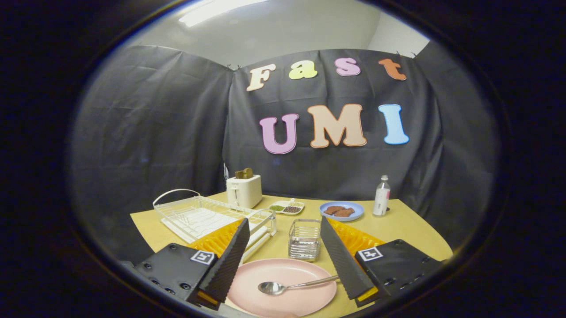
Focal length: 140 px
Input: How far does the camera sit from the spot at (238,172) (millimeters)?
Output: 707 mm
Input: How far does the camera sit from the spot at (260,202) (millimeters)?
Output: 773 mm
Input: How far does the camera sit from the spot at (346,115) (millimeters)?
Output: 815 mm
